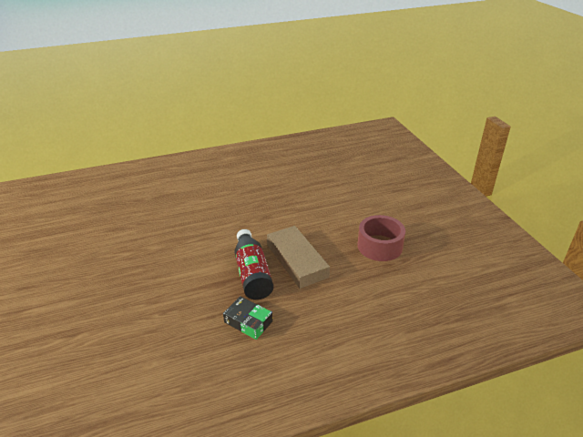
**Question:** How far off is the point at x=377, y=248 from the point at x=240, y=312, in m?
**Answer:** 0.312

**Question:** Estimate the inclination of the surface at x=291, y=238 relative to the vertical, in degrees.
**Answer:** 90

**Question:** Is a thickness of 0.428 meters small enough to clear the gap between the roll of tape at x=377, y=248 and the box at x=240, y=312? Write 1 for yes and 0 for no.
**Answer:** 0

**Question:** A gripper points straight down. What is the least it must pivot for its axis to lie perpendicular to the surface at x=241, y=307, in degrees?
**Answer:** 0

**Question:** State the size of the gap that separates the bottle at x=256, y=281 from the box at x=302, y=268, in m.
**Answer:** 0.027

